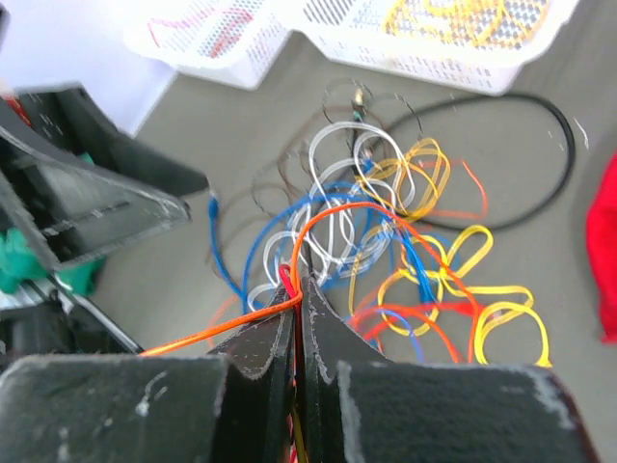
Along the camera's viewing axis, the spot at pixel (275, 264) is 50.4 cm out.
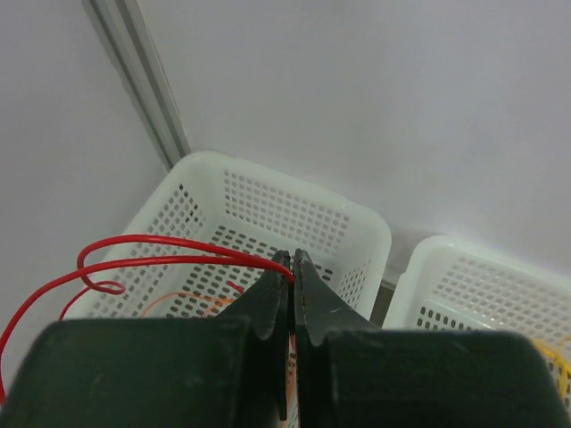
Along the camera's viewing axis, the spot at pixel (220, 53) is 30.4 cm out.
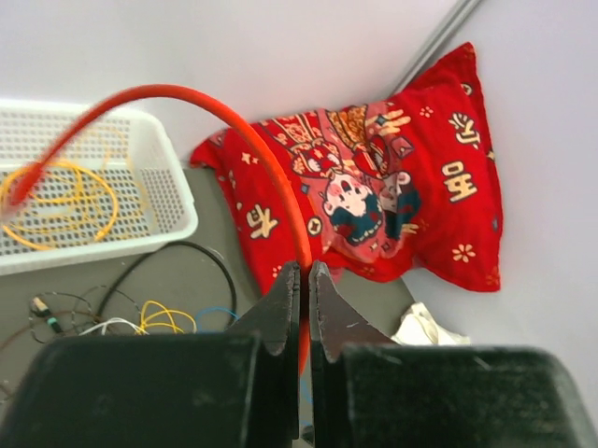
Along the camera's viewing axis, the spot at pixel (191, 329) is 57.5 cm out.
